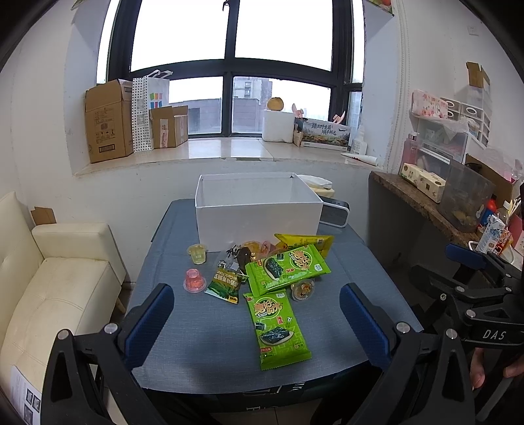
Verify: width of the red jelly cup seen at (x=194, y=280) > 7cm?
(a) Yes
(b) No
b
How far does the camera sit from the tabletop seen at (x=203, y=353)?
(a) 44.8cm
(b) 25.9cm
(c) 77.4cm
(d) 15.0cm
b
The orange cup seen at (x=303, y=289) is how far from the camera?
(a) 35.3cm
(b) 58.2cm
a
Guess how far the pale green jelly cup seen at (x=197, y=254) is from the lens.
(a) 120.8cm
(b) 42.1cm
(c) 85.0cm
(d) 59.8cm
b
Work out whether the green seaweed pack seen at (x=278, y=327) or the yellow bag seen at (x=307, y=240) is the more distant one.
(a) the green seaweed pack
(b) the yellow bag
b
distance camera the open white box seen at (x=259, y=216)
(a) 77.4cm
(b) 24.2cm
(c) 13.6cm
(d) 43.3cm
d
